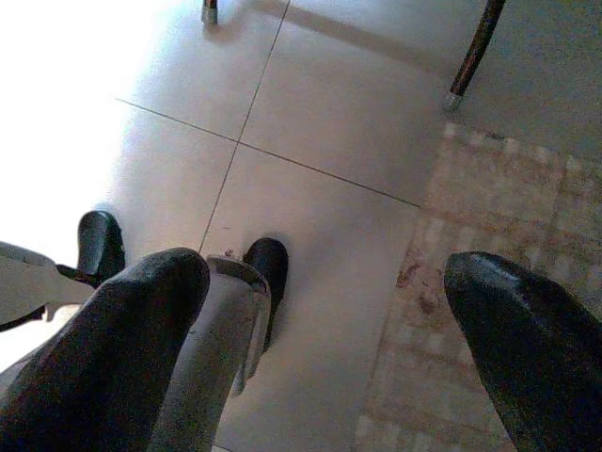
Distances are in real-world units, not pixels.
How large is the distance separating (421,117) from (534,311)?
596 millimetres

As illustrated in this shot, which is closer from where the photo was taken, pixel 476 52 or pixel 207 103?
pixel 476 52

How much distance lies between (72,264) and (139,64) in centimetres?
35.4

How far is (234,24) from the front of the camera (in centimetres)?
61.5

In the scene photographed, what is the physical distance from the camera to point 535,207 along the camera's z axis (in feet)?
2.004

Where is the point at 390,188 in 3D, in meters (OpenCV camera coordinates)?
(0.148, -0.060, 0.616)

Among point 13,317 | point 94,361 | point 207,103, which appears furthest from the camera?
point 207,103

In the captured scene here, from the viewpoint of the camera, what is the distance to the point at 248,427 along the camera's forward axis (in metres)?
0.628

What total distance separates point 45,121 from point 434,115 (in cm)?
65.8

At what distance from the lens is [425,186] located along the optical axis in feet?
2.019

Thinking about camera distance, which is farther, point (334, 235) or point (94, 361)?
point (334, 235)

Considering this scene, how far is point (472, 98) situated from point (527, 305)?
2.075 feet

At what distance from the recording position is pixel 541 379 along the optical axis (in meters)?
0.066

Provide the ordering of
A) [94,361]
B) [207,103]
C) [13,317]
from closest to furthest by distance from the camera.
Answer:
[94,361] < [13,317] < [207,103]

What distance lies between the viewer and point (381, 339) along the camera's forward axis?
0.618m

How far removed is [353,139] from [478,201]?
228 millimetres

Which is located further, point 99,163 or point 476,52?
point 99,163

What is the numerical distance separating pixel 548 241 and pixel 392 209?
0.258 m

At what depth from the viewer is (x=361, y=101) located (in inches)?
24.01

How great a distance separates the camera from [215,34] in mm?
618

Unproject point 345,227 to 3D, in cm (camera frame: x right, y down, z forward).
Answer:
(7.4, 0.3, 61.7)

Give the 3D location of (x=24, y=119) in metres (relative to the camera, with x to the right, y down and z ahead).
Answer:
(-0.477, -0.185, 0.647)

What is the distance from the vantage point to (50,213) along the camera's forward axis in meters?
0.641
